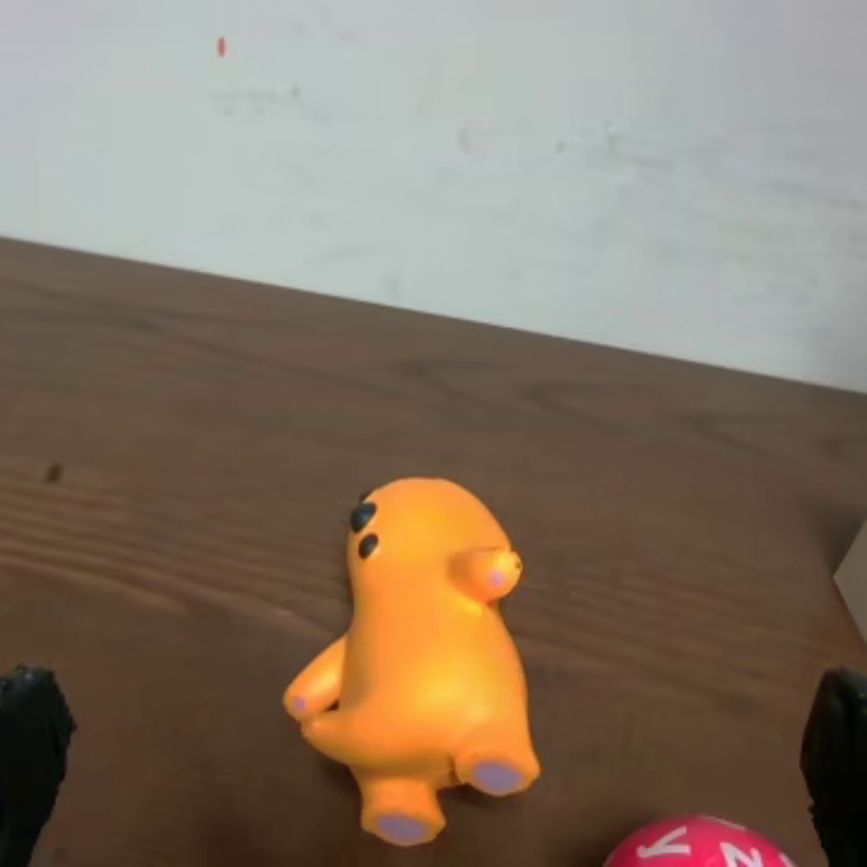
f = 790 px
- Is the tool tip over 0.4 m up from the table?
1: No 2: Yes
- 1: No
